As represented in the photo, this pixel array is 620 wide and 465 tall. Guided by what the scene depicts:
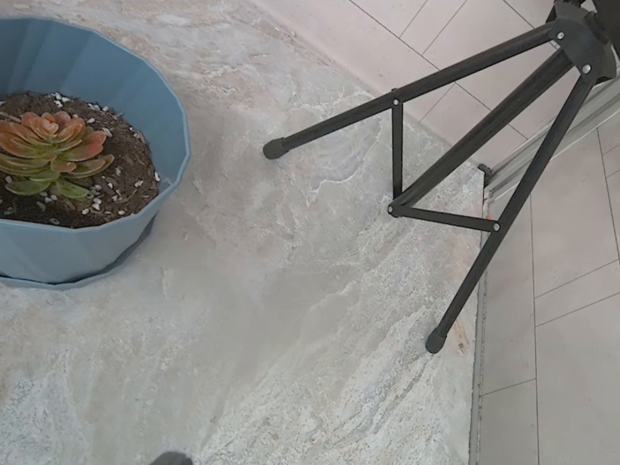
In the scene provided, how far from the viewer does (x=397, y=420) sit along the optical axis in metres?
0.458

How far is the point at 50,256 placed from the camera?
32.4 cm

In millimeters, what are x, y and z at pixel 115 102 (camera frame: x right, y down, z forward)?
(-139, -92, 388)

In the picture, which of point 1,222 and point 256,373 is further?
point 256,373

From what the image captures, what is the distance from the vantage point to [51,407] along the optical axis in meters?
0.365

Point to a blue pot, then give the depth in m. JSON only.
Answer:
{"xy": [39, 235], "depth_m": 0.290}

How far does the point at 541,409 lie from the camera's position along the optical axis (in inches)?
18.66

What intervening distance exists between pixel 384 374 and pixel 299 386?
0.091 metres

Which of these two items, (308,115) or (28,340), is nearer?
(28,340)

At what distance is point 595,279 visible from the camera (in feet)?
1.557

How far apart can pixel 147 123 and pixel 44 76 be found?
67mm

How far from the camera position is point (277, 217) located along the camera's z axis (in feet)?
1.634

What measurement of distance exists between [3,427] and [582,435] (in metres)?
0.463

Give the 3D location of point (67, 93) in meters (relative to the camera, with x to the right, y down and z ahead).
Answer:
(-0.168, -0.095, 0.381)

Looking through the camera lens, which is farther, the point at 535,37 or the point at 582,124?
the point at 582,124

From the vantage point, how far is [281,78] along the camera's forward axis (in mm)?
581

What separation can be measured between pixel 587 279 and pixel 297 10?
0.478m

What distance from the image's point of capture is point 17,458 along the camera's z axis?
34.8cm
